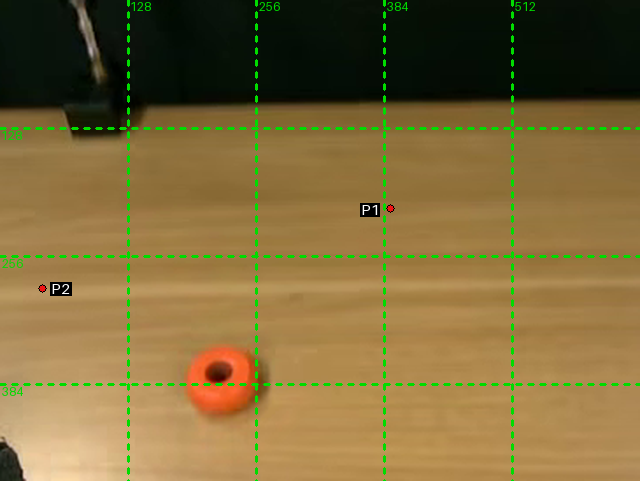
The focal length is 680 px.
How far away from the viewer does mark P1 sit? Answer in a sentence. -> I'd estimate 54.6 cm.
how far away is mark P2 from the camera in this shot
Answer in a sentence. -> It's about 50.1 cm away.
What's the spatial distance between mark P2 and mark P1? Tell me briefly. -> Approximately 26.8 cm.
